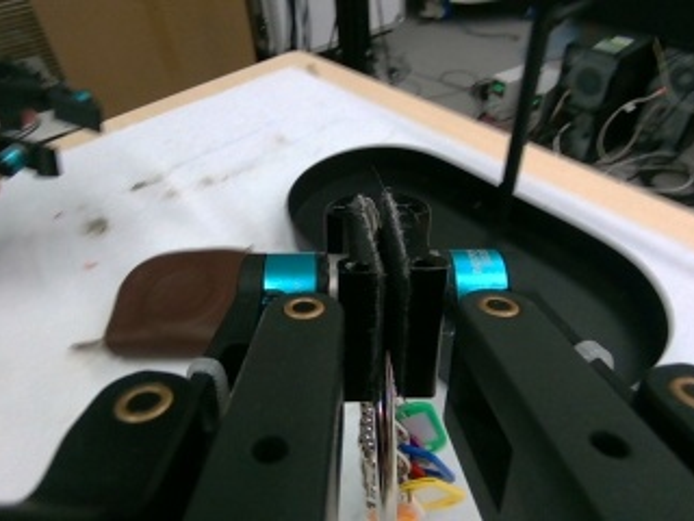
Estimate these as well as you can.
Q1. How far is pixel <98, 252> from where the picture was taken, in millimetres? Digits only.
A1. 404

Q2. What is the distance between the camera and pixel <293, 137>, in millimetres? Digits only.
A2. 522

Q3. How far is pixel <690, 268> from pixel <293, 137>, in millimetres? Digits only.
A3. 382

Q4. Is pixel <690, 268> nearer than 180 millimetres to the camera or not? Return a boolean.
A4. false

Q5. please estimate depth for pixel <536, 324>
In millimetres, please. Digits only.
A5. 71

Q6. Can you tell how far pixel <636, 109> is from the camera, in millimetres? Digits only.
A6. 1432

